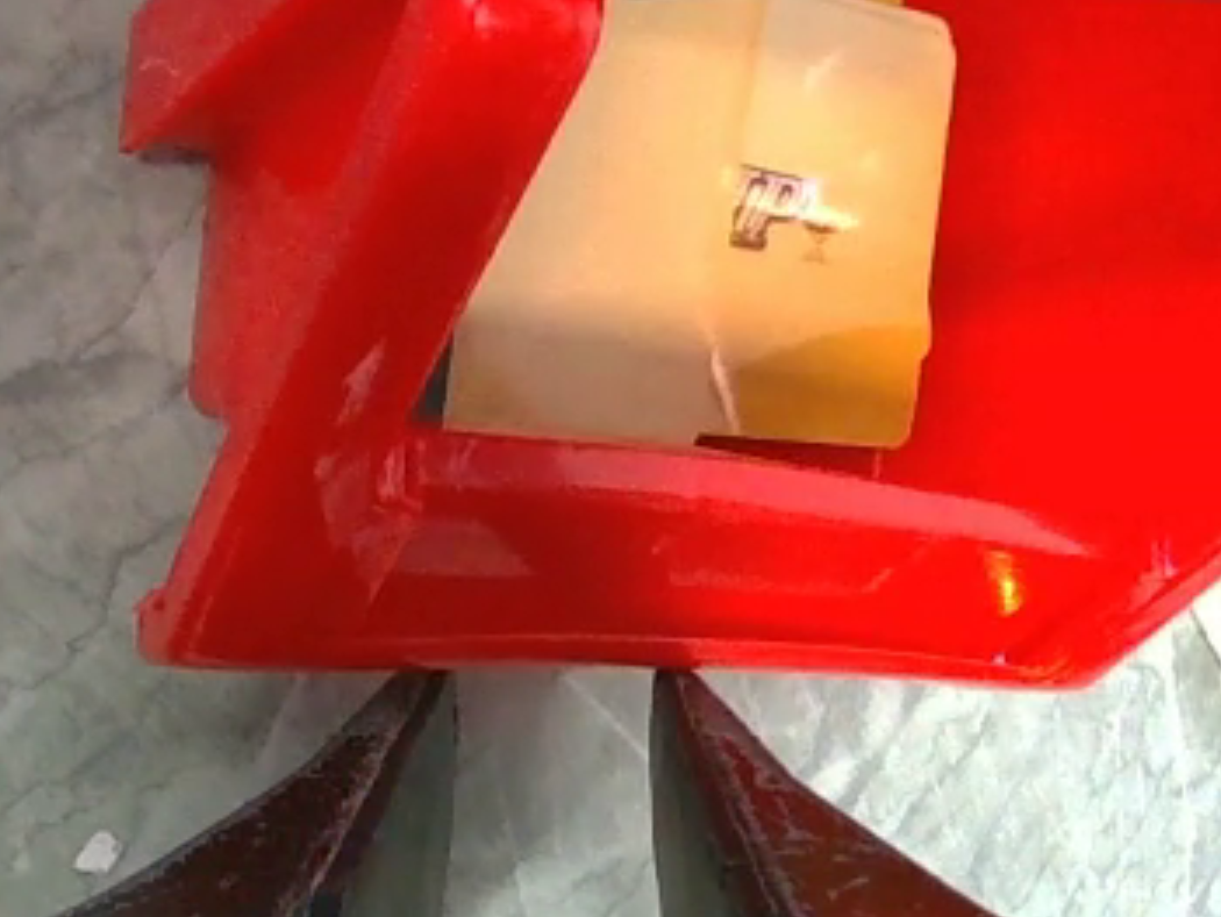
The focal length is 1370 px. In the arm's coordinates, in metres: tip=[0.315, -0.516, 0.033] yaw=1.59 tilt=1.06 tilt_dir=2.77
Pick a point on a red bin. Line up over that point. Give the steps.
Red bin: pixel (1142, 416)
Spot straight below the gripper: (493, 686)
Error right in the picture ≈ 0.059 m
Error up in the picture ≈ 0.032 m
Picture right, in the arm's axes = (cos(yaw), sin(yaw)) = (cos(1.59), sin(1.59)) = (-0.019, 1.000)
Picture up, in the arm's axes = (-sin(yaw), cos(yaw)) = (-1.000, -0.019)
Move = error right · picture right + error up · picture up = 0.059 · (-0.019, 1.000) + 0.032 · (-1.000, -0.019) = (-0.033, 0.058) m
New position = tip + move = (0.315, -0.516) + (-0.033, 0.058) = (0.282, -0.458) m
Length of the move = √((-0.033)² + 0.058²) = 0.067 m
Lined up to begin with (within 0.02 m)? 0.067 ≥ 0.02, so no
